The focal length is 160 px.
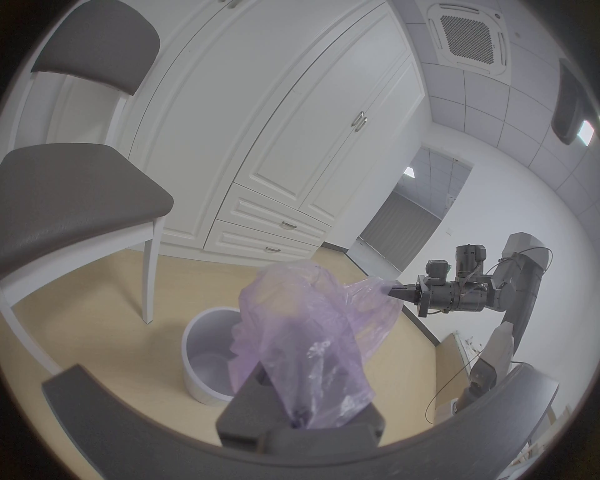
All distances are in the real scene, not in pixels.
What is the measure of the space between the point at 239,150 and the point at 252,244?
49.2 cm

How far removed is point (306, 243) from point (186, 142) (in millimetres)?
898

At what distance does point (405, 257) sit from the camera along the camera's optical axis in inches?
213.25

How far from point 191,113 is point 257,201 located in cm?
44.5

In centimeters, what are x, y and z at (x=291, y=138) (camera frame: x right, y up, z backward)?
(-3.6, 43.8, -62.2)

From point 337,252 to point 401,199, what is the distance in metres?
5.186

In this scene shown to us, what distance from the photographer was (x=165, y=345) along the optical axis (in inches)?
13.81

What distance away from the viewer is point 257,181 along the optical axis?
0.669 meters

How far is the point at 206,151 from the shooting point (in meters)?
0.484

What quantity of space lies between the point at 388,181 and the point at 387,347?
88.35 inches

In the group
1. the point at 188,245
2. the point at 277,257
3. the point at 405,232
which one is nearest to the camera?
the point at 188,245

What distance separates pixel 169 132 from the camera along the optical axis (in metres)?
0.373

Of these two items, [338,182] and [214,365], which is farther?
[338,182]

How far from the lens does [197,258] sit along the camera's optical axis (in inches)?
29.33

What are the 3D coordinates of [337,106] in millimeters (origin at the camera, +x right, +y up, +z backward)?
(173, 628, -609)

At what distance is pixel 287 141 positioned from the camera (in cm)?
62.1

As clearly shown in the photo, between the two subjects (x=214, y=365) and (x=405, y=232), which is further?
(x=405, y=232)

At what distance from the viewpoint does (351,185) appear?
100.9 centimetres

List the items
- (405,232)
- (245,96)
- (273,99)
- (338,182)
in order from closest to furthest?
(245,96), (273,99), (338,182), (405,232)

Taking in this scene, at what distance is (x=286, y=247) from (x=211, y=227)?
48.3 centimetres

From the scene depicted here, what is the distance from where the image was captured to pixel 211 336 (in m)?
0.385

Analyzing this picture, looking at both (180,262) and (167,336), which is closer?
(167,336)

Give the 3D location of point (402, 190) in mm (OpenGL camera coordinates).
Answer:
(4113, 2005, -5659)
